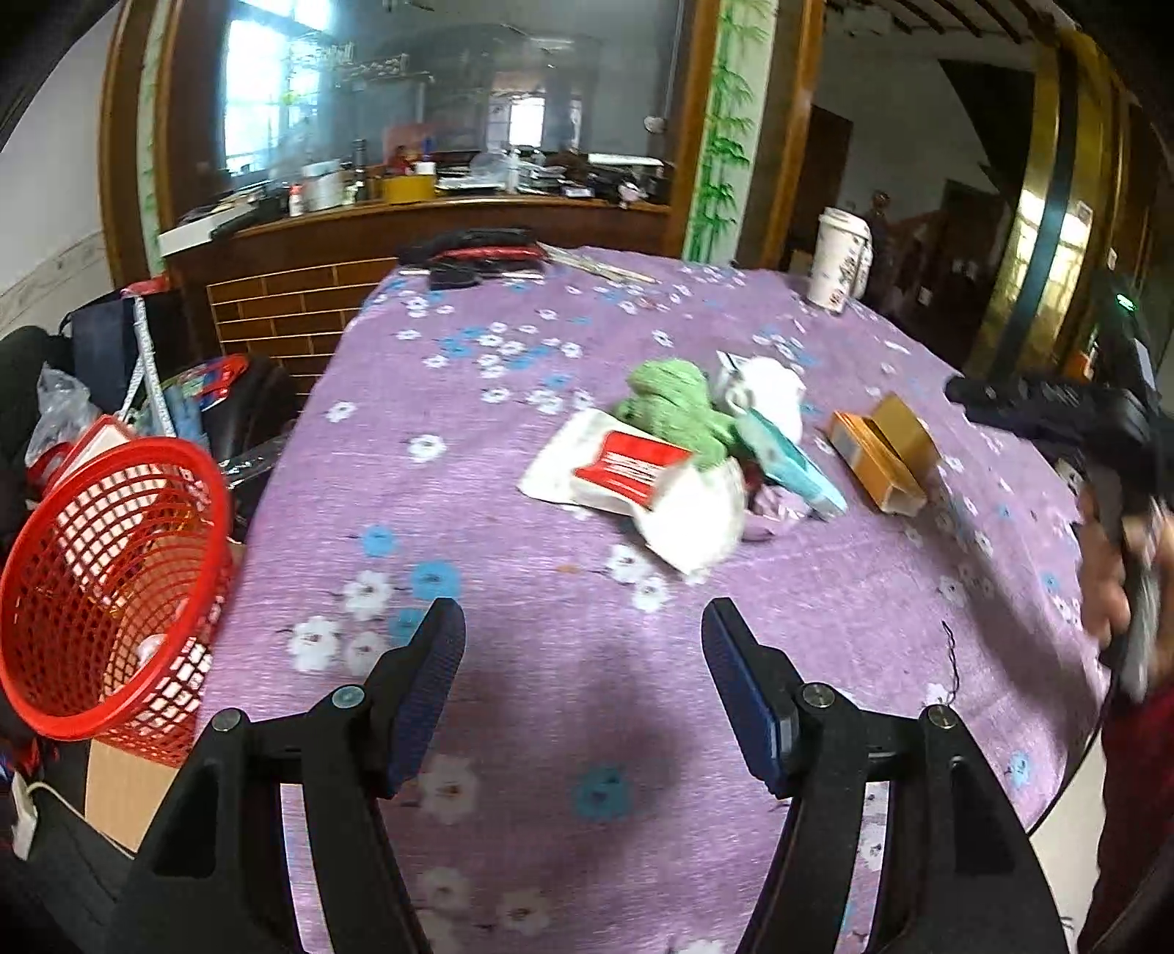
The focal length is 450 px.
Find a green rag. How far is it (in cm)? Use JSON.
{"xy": [670, 405], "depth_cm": 24.8}
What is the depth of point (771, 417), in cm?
28.6
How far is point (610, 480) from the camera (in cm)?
23.4
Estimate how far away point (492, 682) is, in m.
0.170
